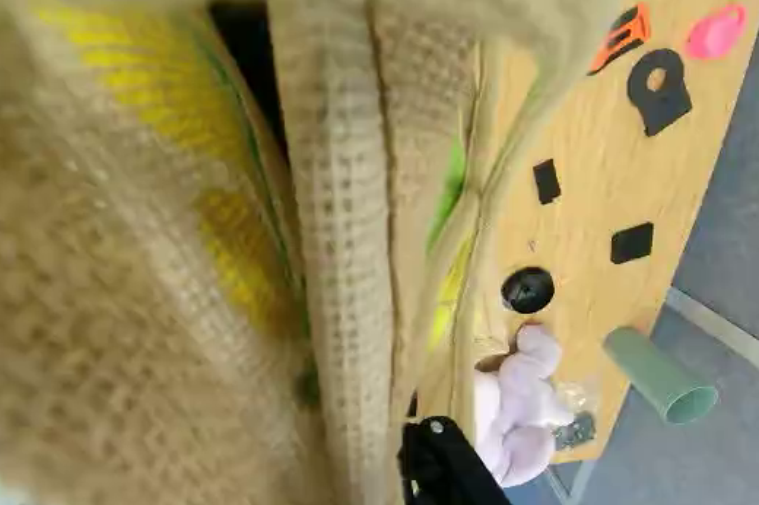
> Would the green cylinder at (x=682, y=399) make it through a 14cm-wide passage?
Yes.
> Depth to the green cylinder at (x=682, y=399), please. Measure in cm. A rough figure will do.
I'd say 59cm.
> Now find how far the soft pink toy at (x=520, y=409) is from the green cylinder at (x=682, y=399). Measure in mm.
Best guess: 279mm.
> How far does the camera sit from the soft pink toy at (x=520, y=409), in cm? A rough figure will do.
About 60cm.
